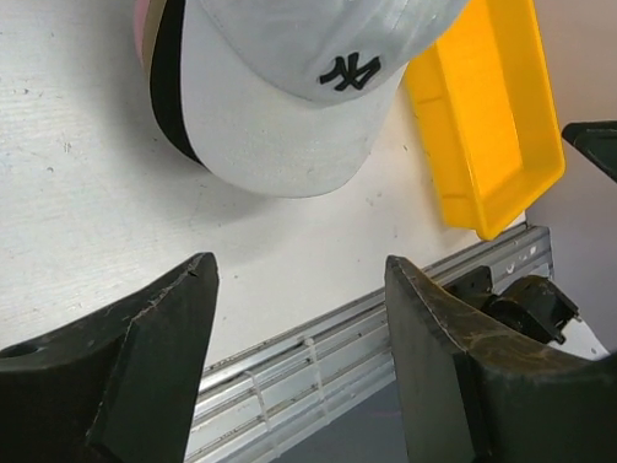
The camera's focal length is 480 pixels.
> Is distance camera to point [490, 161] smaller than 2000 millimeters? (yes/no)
Yes
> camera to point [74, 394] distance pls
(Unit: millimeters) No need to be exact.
Point [74, 394] sits about 66 millimeters away.
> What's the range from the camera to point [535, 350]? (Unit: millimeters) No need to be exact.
It's about 77 millimeters away.
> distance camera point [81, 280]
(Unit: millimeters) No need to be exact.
360 millimeters from the camera.
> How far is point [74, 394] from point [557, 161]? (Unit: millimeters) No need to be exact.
The distance is about 768 millimeters.
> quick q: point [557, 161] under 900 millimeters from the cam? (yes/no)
Yes
